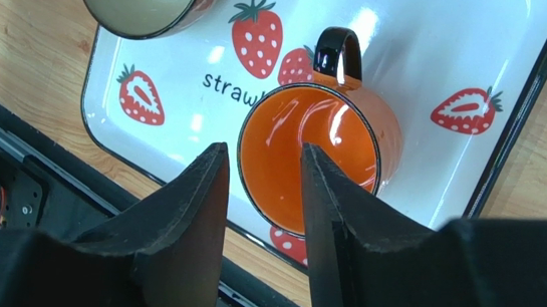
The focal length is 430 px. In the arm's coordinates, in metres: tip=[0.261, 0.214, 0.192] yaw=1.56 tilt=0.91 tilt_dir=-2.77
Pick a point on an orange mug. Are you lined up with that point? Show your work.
Orange mug: at (324, 112)
Going straight down, the gripper lands at: (378, 111)
Error right in the picture ≈ -0.037 m
Error up in the picture ≈ -0.001 m
Picture right, in the arm's axes = (cos(yaw), sin(yaw)) = (cos(1.56), sin(1.56)) = (0.011, 1.000)
Picture up, in the arm's axes = (-sin(yaw), cos(yaw)) = (-1.000, 0.011)
Move = error right × picture right + error up × picture up = -0.037 × (0.011, 1.000) + (-0.001) × (-1.000, 0.011) = (0.001, -0.037) m
New position = tip + move = (0.261, 0.214) + (0.001, -0.037) = (0.262, 0.177) m
Length of the move = √(0.001² + (-0.037)²) = 0.037 m
Lined up (within 0.02 m)? 0.037 ≥ 0.02, so no
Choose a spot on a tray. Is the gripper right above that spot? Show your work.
Tray: at (461, 17)
Going straight down, the gripper lands at: (378, 111)
Error right in the picture ≈ 0.054 m
Error up in the picture ≈ 0.064 m
Picture right, in the arm's axes = (cos(yaw), sin(yaw)) = (cos(1.56), sin(1.56)) = (0.011, 1.000)
Picture up, in the arm's axes = (-sin(yaw), cos(yaw)) = (-1.000, 0.011)
Move = error right × picture right + error up × picture up = 0.054 × (0.011, 1.000) + 0.064 × (-1.000, 0.011) = (-0.063, 0.055) m
New position = tip + move = (0.261, 0.214) + (-0.063, 0.055) = (0.198, 0.269) m
Length of the move = √((-0.063)² + 0.055²) = 0.084 m
Lined up (within 0.02 m)? 0.084 ≥ 0.02, so no
